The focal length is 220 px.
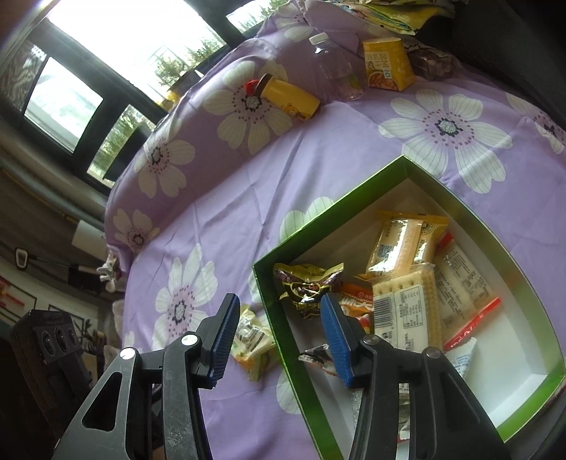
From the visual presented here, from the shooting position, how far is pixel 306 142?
1.273 feet

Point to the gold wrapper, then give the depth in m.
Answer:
(308, 287), 0.210 m

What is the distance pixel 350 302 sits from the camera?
0.193 metres

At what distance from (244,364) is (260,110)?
1.703 feet

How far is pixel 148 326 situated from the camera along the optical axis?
439 mm

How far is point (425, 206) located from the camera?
0.203 m

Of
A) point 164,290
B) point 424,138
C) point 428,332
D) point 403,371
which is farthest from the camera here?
point 164,290

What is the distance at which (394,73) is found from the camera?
0.297 m

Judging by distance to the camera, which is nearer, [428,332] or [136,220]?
[428,332]

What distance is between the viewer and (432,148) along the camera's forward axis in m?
0.244

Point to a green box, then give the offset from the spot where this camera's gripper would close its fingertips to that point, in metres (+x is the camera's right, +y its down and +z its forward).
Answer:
[272,318], offset (-0.009, 0.035, 0.066)

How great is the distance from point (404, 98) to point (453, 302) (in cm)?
38.7

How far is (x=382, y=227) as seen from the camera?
21.6cm

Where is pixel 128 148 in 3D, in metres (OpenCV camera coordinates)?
(-0.950, -0.584, 1.025)

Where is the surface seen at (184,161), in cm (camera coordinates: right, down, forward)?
(-26.4, -21.8, 52.3)

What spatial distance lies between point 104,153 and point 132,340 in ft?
4.064

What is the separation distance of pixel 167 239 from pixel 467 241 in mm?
635

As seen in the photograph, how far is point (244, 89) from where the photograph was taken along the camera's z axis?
0.425 meters

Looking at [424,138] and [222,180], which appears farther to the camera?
[222,180]
